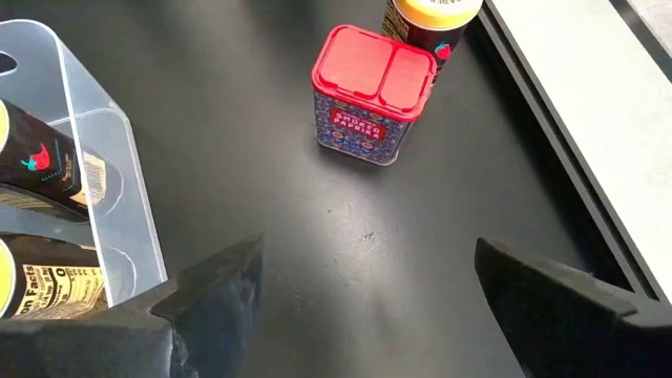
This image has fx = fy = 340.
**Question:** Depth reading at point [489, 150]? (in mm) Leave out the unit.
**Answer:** 275

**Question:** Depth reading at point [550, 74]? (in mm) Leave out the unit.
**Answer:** 291

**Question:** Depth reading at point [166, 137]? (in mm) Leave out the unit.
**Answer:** 263

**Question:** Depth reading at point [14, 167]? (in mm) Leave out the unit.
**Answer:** 159

